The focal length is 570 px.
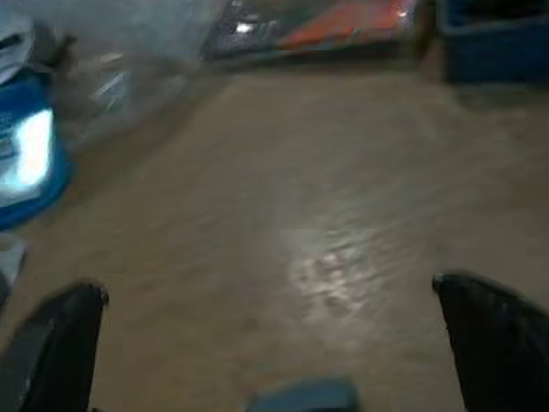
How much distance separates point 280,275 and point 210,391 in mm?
56

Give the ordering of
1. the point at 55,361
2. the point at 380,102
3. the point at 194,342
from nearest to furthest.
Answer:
the point at 55,361 → the point at 194,342 → the point at 380,102

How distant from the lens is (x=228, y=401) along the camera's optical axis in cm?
18.8

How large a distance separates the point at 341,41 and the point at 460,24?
6.8cm

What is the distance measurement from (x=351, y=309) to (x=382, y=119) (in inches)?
4.66

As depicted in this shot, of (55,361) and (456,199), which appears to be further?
(456,199)

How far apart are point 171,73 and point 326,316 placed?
0.799 feet

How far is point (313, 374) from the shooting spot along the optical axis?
0.618ft

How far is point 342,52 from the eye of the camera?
357 millimetres

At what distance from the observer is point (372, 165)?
0.27 meters

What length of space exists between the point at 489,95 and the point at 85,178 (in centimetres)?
22.2

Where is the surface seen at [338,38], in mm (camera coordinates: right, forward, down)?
(38, 347, -100)

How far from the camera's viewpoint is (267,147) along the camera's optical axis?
30.2 centimetres

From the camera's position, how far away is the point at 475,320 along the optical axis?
0.316 ft

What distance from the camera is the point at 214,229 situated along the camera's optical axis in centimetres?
26.2

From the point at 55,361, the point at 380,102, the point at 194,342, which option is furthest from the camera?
the point at 380,102

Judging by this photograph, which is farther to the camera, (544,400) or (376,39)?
(376,39)

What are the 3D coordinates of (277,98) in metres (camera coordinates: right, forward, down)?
(0.001, 0.336, -0.062)

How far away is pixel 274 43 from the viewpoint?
36.7cm

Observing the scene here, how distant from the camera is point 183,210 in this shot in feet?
0.92

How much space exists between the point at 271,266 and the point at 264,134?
100mm

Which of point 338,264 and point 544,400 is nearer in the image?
point 544,400

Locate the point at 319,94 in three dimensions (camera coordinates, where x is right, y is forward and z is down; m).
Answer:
(0.025, 0.327, -0.063)
